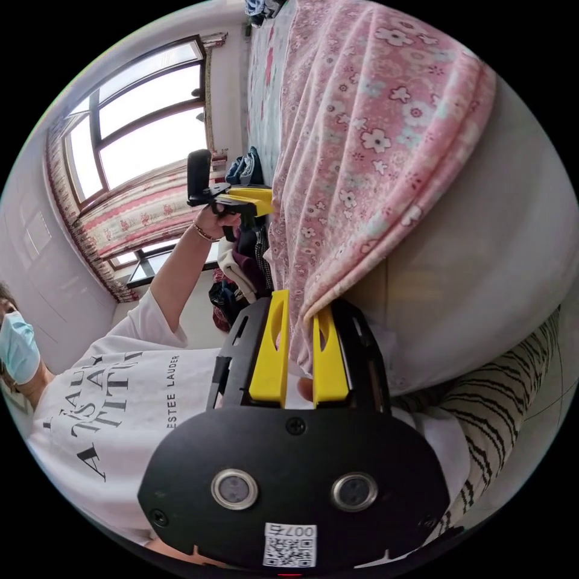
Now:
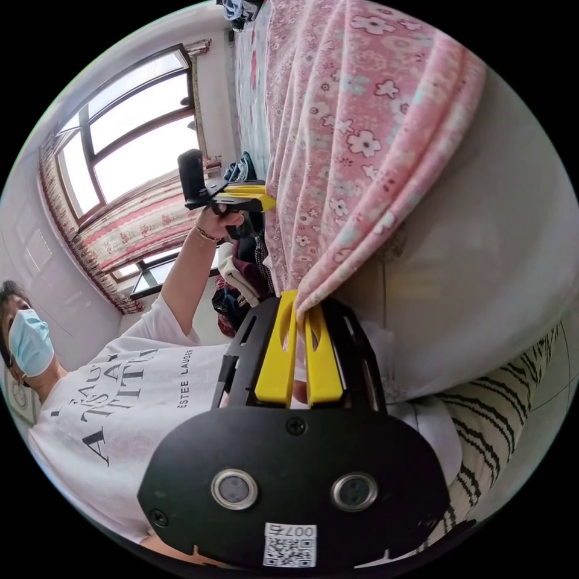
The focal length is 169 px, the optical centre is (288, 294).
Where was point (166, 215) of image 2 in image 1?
[168, 205]
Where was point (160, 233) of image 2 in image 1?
[161, 222]
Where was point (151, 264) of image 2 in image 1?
[150, 253]
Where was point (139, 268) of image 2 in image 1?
[137, 256]
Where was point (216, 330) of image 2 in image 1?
[210, 325]
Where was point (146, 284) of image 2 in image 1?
[143, 273]
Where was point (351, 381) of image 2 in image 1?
moved
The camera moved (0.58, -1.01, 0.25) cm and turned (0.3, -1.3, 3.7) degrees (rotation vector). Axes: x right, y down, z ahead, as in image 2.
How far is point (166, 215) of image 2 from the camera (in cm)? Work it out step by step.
Match in image 1: (168, 205)
Lens distortion: too large to triangulate
Estimated depth ~ 152.5 cm
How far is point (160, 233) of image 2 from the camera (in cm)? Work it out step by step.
Match in image 1: (161, 222)
Lens distortion: too large to triangulate
Estimated depth ~ 162.4 cm
